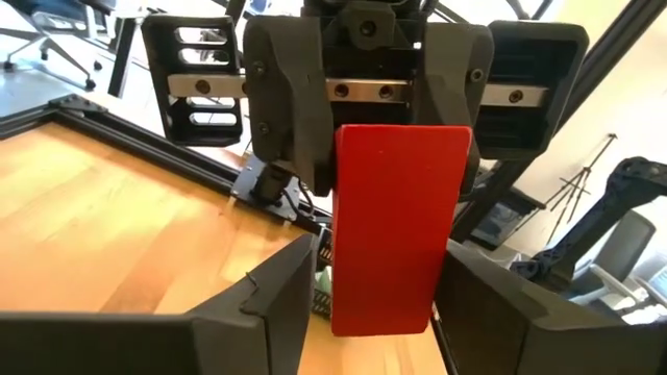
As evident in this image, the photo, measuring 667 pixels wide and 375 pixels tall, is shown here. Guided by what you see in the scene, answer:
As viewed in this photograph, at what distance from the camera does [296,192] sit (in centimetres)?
66.0

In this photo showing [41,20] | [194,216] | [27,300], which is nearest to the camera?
[27,300]

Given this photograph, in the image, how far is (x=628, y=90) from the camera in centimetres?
268.5

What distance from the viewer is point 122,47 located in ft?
6.330

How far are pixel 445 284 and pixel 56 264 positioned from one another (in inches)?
16.86

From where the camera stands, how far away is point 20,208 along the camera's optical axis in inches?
15.26

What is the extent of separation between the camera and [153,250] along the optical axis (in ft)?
1.430

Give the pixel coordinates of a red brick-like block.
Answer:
[396,229]

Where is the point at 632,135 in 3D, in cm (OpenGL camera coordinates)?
(253.9, 47.1, -286.0)

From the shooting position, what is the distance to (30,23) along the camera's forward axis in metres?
2.232

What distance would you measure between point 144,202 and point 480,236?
3470 millimetres

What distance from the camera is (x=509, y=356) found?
6.0cm

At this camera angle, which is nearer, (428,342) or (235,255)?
(235,255)

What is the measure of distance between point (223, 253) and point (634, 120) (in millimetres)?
3589

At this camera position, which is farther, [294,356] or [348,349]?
[348,349]

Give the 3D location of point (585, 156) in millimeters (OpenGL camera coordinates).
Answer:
(2236, 306, -2997)

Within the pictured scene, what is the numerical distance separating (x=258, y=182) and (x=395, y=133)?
54.3 centimetres

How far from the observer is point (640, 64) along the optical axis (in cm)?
259.4
